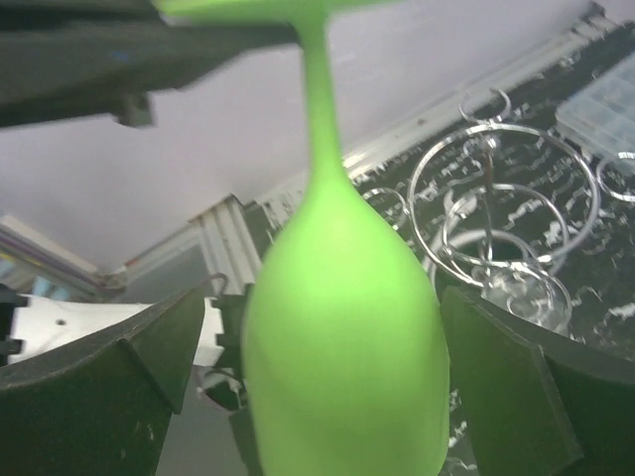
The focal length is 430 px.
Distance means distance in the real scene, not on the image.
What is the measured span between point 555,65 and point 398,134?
279 mm

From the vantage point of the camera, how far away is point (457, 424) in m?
0.489

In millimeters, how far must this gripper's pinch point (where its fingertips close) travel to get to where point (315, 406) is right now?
38

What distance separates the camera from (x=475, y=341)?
11.3 cm

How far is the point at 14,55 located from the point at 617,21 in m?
0.909

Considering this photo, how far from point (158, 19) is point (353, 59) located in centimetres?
61.0

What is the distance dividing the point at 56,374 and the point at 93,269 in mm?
776

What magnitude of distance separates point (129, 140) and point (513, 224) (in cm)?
55.9

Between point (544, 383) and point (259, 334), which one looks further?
point (259, 334)

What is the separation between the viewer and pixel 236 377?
533mm

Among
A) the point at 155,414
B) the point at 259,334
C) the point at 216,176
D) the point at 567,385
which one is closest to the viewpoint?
the point at 567,385

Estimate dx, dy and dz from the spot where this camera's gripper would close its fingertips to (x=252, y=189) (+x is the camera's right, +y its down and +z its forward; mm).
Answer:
(-115, -108, 650)

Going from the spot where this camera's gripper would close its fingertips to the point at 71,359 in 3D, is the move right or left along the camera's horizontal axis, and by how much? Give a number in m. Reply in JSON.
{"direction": "left", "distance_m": 0.044}

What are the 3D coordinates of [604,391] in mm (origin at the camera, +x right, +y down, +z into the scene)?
(42, 22, 61)

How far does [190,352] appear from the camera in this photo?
0.136m

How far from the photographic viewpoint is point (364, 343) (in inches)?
4.86

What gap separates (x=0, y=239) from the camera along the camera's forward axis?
60.5 cm

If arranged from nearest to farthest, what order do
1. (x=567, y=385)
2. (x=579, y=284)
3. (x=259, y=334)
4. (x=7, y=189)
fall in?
(x=567, y=385) → (x=259, y=334) → (x=579, y=284) → (x=7, y=189)

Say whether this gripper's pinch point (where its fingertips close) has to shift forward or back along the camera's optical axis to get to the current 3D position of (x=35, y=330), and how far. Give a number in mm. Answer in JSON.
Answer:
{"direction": "forward", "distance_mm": 240}

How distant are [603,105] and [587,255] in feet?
0.730

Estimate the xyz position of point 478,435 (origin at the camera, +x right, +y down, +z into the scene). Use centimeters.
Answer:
(4.3, 5.3, 11.3)

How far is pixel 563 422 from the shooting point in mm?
72

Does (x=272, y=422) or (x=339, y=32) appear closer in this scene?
(x=272, y=422)

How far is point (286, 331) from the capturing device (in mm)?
126

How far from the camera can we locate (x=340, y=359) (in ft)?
0.403

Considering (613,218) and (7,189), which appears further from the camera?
(7,189)

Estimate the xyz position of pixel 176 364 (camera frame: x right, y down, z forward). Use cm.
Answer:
(-4.1, 3.7, 12.5)
